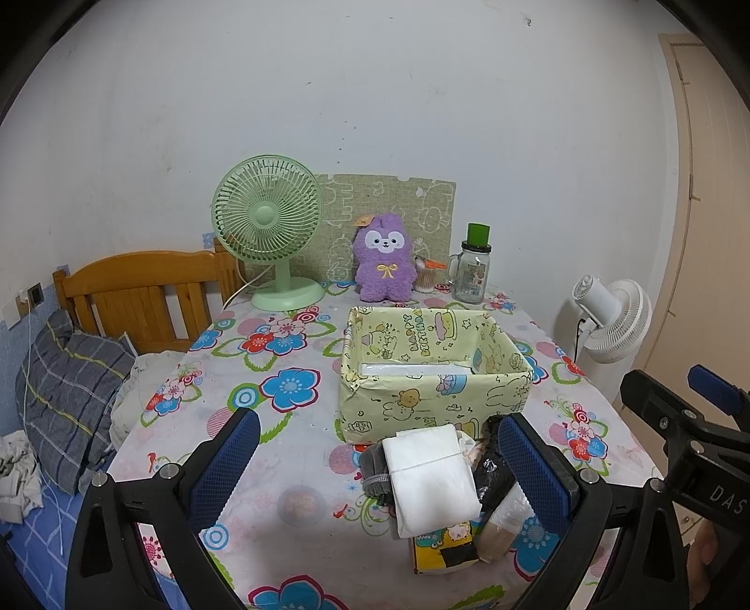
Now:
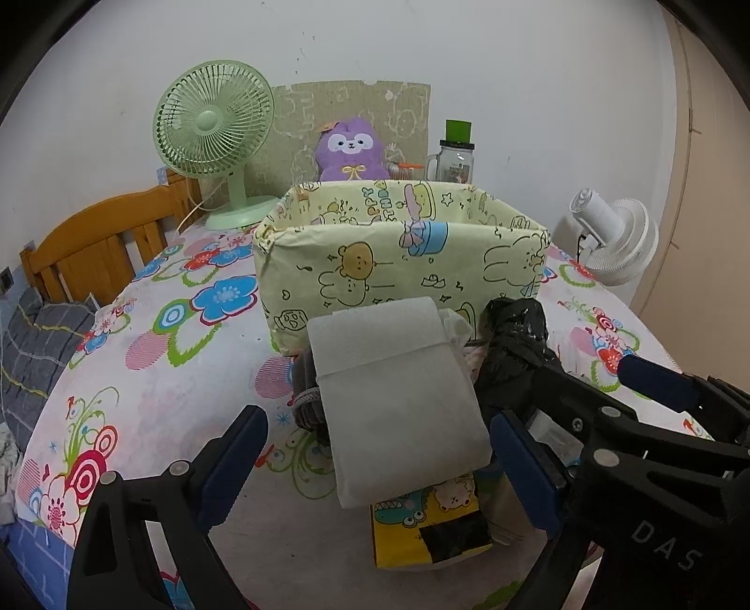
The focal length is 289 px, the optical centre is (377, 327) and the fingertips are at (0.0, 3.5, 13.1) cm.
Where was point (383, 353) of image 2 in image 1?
[427, 459]
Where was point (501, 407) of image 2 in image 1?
[488, 485]
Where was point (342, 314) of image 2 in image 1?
[404, 436]
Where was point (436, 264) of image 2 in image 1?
[457, 398]
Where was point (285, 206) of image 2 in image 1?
[351, 336]
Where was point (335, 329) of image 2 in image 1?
[400, 445]
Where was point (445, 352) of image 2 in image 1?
[459, 458]
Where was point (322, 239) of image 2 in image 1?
[390, 386]
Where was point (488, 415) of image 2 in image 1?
[480, 490]
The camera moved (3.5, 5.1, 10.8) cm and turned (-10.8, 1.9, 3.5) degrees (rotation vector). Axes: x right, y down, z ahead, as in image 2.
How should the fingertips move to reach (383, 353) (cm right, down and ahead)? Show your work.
Same point in image 1: (427, 459)
Lens distortion: too large to triangulate
Estimated depth ≈ 12.8 cm
Right of the camera = (x - centre x) · depth / focal length = (383 - 377) · 12.8 / 289 = 0.3 cm
Down from the camera = (y - centre y) · depth / focal length = (353 - 327) · 12.8 / 289 = 1.2 cm
Offset = (right, down, depth) - fingertips = (0.3, 1.2, 12.8) - (0.0, 3.5, 13.1) = (0.3, -2.3, -0.3) cm
Between the fingers? no
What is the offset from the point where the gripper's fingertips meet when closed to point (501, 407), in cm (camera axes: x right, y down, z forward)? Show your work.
Same point in image 1: (488, 485)
Lens distortion: too large to triangulate
Estimated depth ≈ 14.1 cm
Right of the camera ≈ 6.7 cm
Down from the camera ≈ 4.2 cm
Offset = (right, down, depth) - fingertips = (6.7, 4.2, 14.1) - (0.0, 3.5, 13.1) = (6.7, 0.7, 1.0) cm
Between the fingers? no
